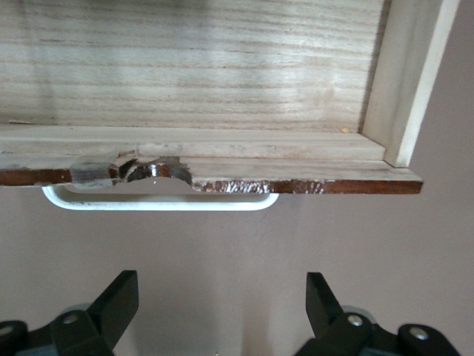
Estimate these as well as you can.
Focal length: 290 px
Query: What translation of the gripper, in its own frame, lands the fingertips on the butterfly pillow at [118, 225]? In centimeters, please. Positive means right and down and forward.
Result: not in view
Query: Find a can and give the pixel.
Result: not in frame
Query: Give a pixel on a white handle, and its distance along the optical axis in centimeters.
Result: [160, 199], 21.2 cm
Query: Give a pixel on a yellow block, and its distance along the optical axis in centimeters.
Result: not in frame
